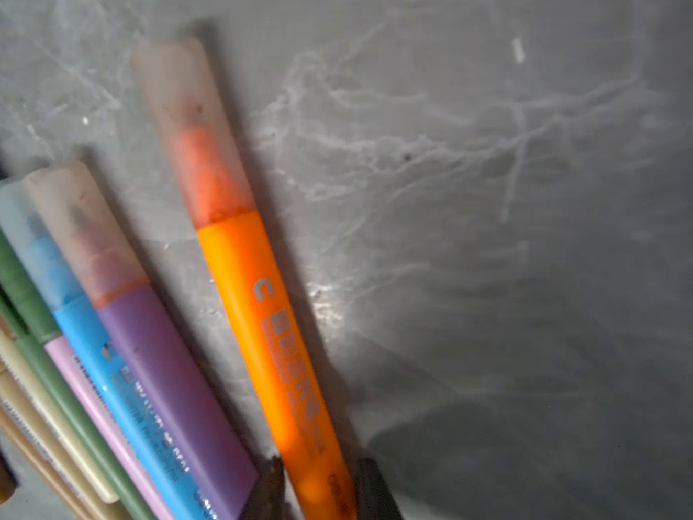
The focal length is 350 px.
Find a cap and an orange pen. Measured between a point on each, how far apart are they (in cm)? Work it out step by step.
Cap: at (63, 188), depth ≈ 9.2 cm
Orange pen: at (171, 66), depth ≈ 7.5 cm
Offset in the image plane ≈ 4.1 cm
Depth offset = 9.2 - 7.5 = 1.7 cm
Straight-line distance = √(offset in the image plane² + depth offset²) = √(4.1² + 1.7²) = 4.4 cm
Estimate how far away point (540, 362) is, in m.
0.077
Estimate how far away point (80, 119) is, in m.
0.096
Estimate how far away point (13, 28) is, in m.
0.095
